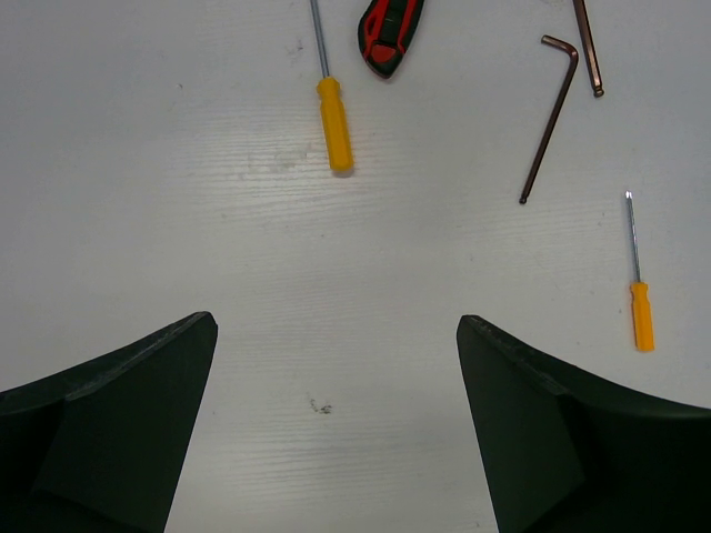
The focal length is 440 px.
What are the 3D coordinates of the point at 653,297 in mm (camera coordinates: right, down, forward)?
(227, 18, 322)

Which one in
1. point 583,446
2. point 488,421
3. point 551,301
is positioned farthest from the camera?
point 551,301

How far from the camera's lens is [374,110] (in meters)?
0.327

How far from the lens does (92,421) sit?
0.266 feet

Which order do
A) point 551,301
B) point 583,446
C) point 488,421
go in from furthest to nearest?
point 551,301
point 488,421
point 583,446

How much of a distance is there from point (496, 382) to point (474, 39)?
0.302m

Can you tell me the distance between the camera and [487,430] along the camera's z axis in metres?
0.119

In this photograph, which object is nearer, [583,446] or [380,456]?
[583,446]

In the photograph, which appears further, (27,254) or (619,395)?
(27,254)

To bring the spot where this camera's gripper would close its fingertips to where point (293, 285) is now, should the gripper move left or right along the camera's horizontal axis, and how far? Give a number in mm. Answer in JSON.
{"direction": "left", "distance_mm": 37}

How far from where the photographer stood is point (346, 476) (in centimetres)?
32.4

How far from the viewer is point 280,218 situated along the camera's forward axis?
1.072 ft

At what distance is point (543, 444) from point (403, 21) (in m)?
0.312

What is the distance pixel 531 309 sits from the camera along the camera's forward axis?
1.060 ft

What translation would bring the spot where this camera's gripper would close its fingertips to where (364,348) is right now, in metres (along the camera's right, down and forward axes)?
(0.016, 0.039, 0.175)

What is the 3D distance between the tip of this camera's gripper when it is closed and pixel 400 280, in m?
0.181

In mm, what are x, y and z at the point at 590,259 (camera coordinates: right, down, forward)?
(179, -11, 323)

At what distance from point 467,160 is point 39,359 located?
0.359 m

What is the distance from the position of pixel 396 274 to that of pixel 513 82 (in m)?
0.170

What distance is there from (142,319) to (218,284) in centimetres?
6.4

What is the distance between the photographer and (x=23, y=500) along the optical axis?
0.067 m

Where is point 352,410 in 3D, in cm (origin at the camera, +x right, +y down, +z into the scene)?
(0.1, 10.2, 32.4)

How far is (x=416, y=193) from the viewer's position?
0.326m

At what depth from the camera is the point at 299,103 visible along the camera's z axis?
327mm

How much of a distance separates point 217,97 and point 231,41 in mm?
44

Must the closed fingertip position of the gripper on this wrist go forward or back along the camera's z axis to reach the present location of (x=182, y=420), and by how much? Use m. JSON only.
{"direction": "back", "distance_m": 0.026}

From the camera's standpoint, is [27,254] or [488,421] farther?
[27,254]
